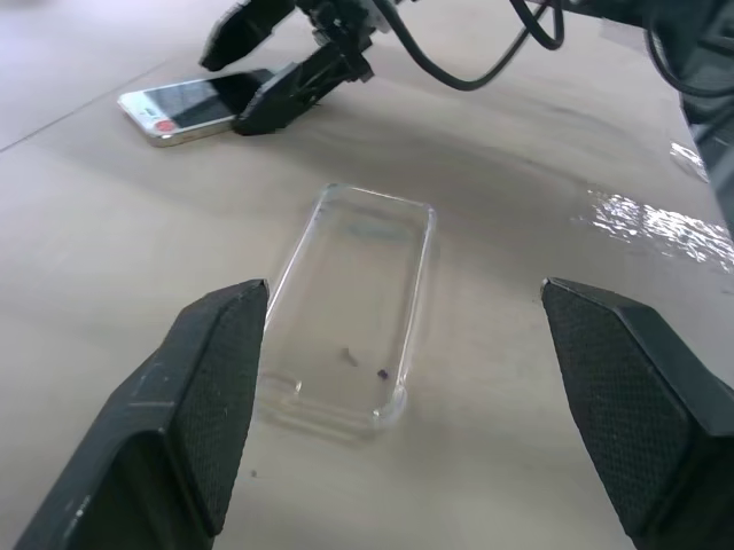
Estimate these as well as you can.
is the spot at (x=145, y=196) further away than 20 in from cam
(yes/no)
no

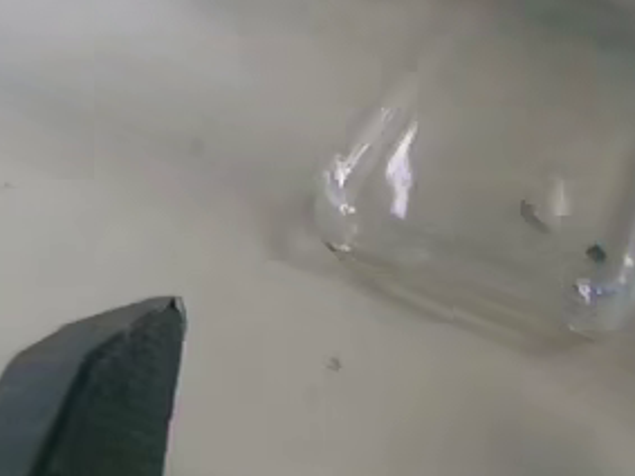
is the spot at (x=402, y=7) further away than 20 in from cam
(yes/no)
no

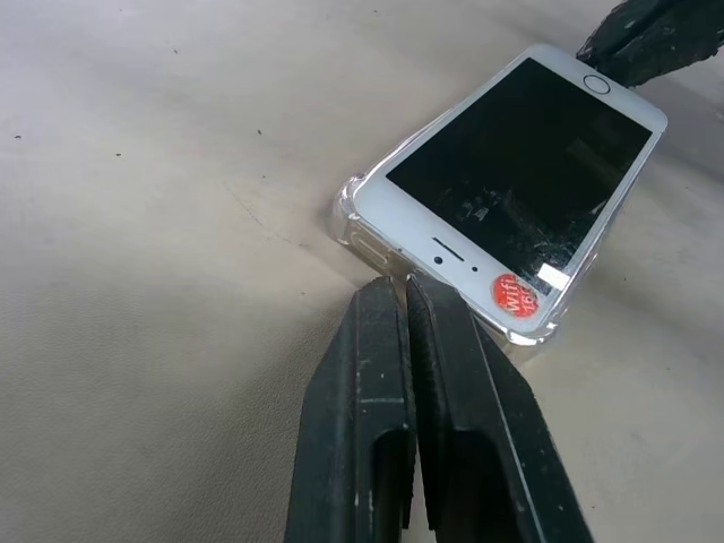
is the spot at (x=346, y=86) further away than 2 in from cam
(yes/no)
yes

